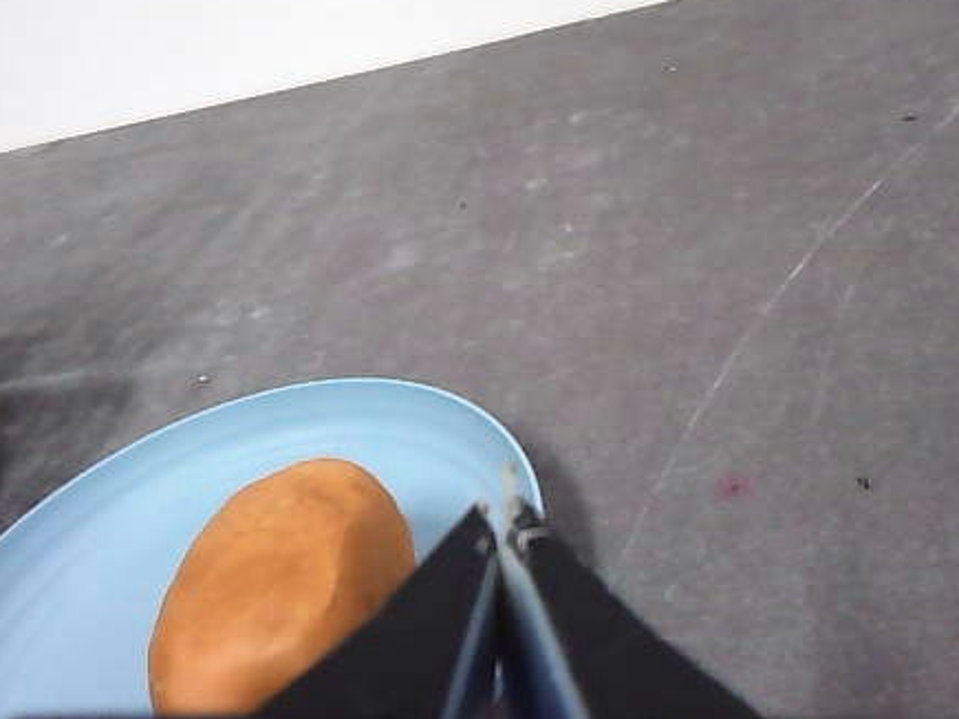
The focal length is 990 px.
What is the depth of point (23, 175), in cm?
79.9
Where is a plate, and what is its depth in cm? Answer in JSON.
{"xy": [40, 629], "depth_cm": 31.8}
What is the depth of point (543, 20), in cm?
76.2
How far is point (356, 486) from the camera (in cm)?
27.2
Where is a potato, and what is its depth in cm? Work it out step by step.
Location: (292, 567)
Endpoints: (151, 679), (385, 488)
Span in pixels = sqrt((385 - 151)^2 + (679 - 488)^2) = 302 px
Actual span: about 7.6 cm
Distance = focal length * actual span / span in pixels = 990 * 7.6 / 302 = 24.9 cm
